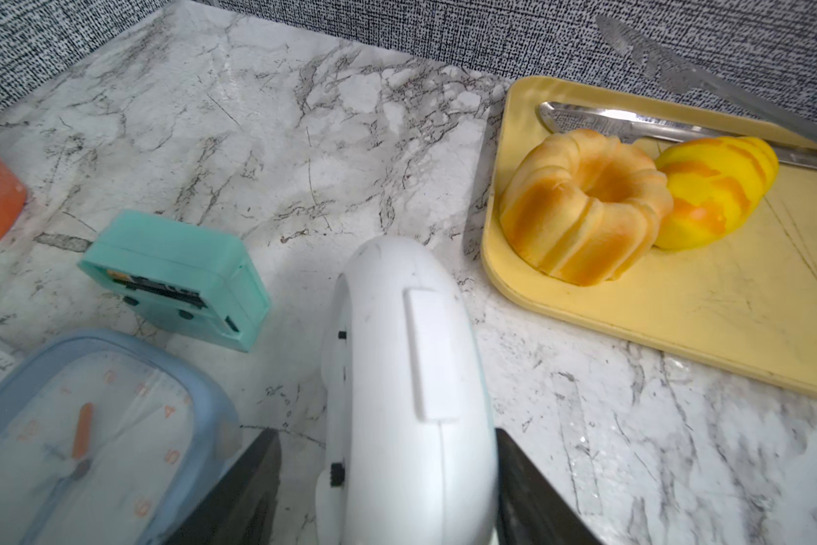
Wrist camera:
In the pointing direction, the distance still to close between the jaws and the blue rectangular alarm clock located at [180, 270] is 5 centimeters.
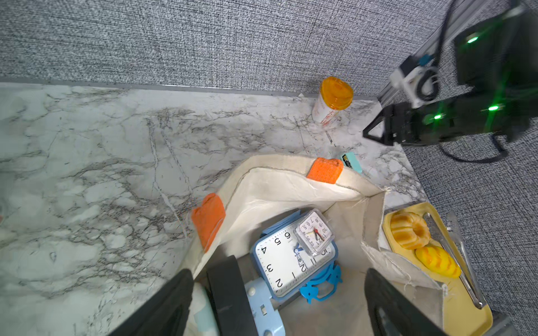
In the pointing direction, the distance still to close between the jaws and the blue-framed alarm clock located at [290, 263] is 16 centimeters.
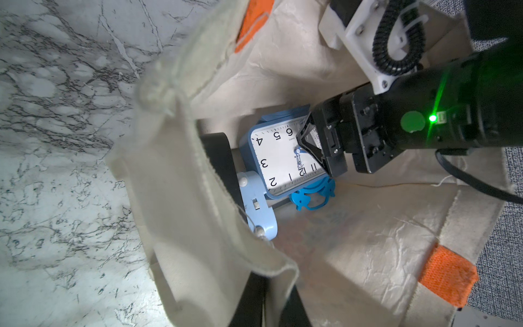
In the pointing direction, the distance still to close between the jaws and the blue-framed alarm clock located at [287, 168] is 17 centimeters.
